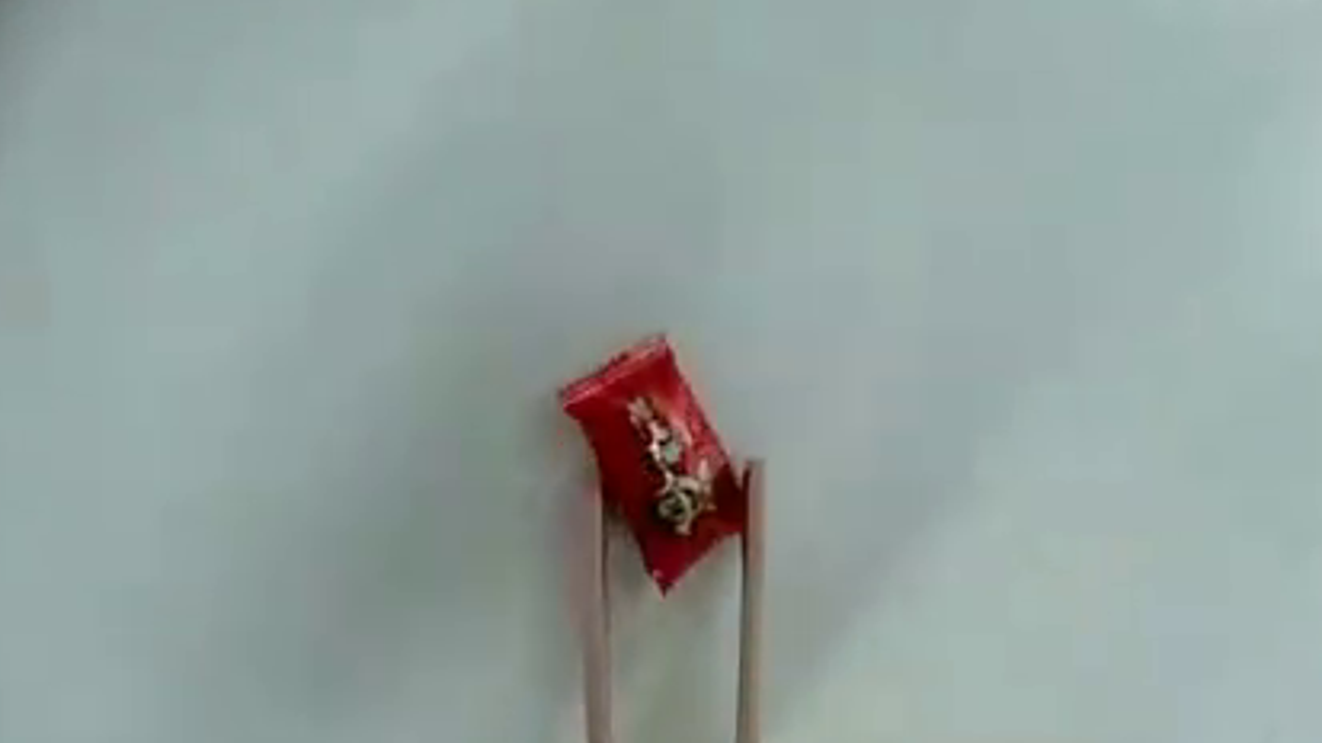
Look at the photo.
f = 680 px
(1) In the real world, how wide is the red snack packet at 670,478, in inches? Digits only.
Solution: 0.9
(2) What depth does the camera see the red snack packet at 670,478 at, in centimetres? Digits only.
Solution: 12.4
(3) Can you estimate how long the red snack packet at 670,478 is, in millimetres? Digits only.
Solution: 40
